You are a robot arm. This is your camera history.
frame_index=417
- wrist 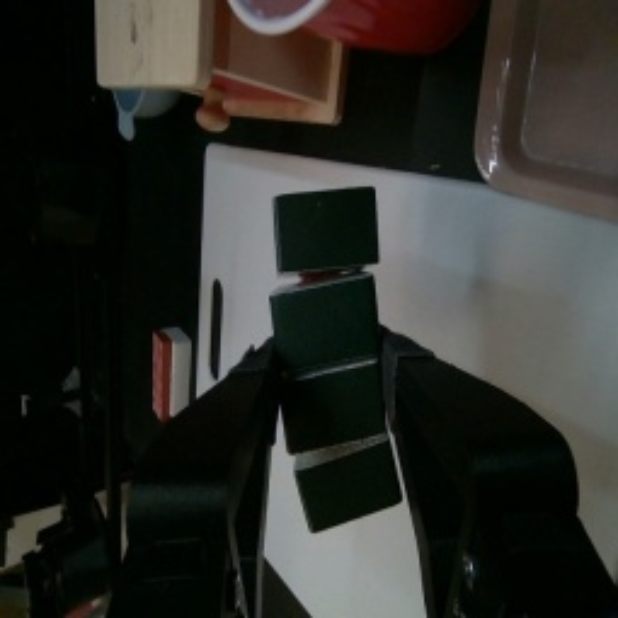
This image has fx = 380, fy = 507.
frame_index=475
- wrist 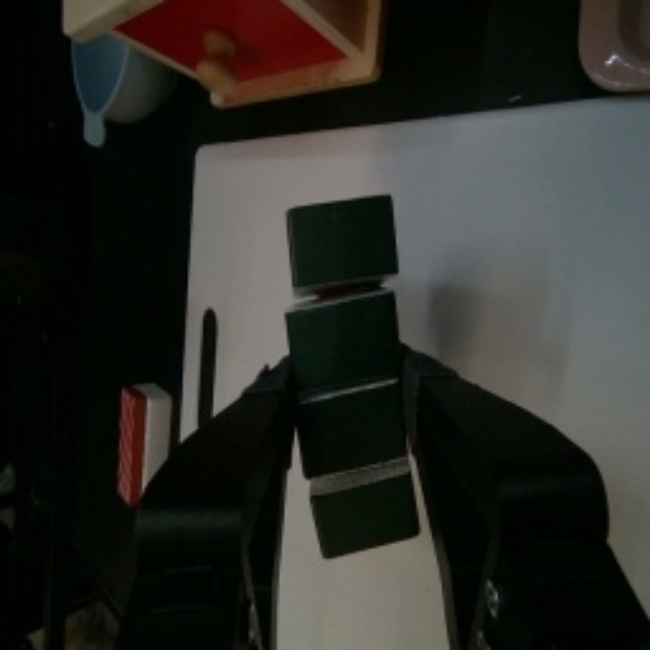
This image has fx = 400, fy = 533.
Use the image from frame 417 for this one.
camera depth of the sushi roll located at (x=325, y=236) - 0.130 m.
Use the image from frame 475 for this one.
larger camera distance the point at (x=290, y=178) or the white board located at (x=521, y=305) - The point at (x=290, y=178).
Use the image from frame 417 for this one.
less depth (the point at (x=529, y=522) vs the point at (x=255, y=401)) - The point at (x=529, y=522).
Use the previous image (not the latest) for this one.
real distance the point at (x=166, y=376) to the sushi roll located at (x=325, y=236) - 0.329 m.
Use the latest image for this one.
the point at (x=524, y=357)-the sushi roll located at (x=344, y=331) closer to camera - The sushi roll located at (x=344, y=331).
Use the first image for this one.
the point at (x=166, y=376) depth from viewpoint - 0.408 m.
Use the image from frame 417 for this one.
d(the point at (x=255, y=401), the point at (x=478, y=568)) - 0.056 m.
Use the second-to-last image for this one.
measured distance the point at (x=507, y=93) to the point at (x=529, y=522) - 0.158 m.
